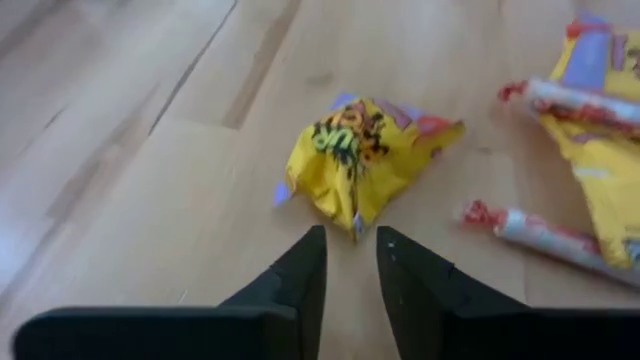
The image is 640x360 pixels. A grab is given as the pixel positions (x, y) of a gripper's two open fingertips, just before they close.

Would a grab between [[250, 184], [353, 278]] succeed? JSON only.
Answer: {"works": false, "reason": "slips"}

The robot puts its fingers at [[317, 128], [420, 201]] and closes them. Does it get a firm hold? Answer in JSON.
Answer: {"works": true}

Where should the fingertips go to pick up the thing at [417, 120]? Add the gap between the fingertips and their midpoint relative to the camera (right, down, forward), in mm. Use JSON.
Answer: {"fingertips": [[292, 221], [434, 114]], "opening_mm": 85, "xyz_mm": [21, -9, 140]}

